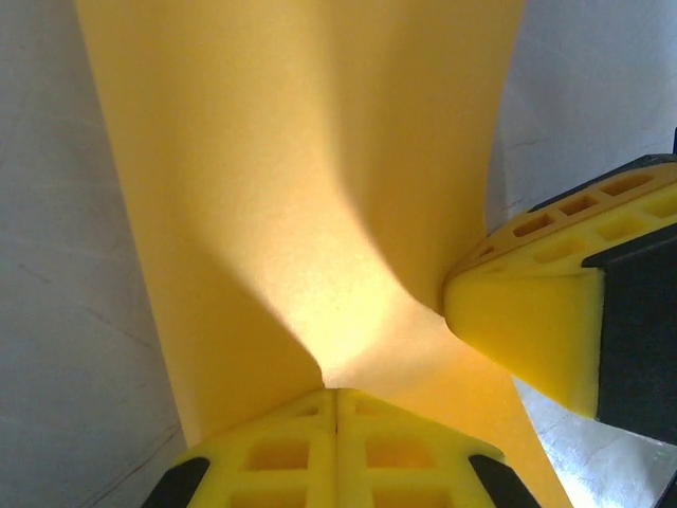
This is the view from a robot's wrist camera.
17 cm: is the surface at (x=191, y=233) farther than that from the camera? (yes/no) no
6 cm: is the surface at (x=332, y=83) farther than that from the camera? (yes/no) yes
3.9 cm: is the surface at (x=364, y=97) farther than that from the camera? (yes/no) yes
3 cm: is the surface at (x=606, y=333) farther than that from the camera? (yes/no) yes
